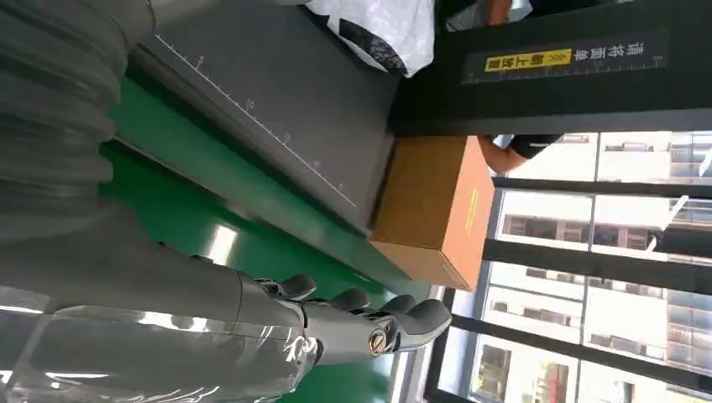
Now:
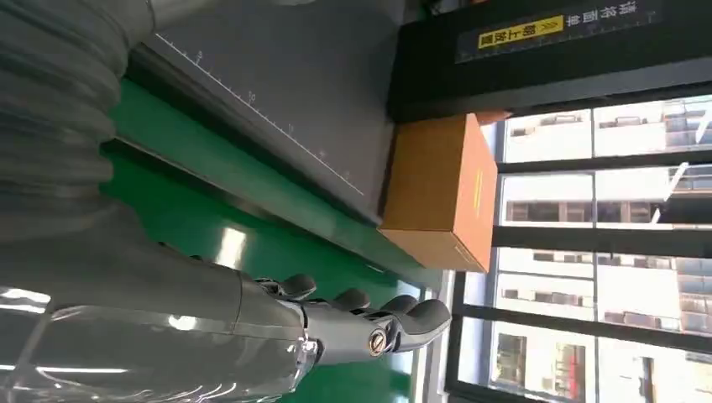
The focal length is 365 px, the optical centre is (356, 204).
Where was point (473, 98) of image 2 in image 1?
[475, 121]
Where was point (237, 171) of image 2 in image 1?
[230, 176]
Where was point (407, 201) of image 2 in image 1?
[400, 215]
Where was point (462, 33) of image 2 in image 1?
[471, 53]
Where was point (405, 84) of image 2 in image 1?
[409, 99]
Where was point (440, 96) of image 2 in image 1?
[442, 116]
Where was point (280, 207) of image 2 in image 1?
[270, 213]
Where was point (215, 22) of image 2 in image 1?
[220, 29]
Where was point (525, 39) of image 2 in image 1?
[531, 67]
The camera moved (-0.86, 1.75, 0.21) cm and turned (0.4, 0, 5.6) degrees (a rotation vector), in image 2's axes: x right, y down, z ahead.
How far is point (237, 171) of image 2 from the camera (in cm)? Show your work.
Match in image 1: (230, 176)
Lens distortion: small
With the camera's turn undone = (230, 176) rotated by (-0.4, 0, -5.6) degrees = (228, 191)
Disparity in y = 191 - 171 = 20 px
Pixels from centre = 191 - 204 = -13 px
Depth = (focal length * move down - pixels from centre * move ahead) / disparity = (365 * 1.75 - (-13) * 0.21) / 20 = (638.75 - (-2.73)) / 20 = 641.48 / 20 = 32.1 cm
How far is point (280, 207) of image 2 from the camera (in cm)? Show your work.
Match in image 1: (270, 213)
Lens distortion: small
With the camera's turn undone = (270, 213) rotated by (-0.4, 0, -5.6) degrees = (271, 224)
Disparity in y = 224 - 207 = 17 px
Pixels from centre = 224 - 204 = 20 px
Depth = (focal length * move down - pixels from centre * move ahead) / disparity = (365 * 1.75 - 20 * 0.21) / 17 = (638.75 - 4.2) / 17 = 634.55 / 17 = 37.3 cm
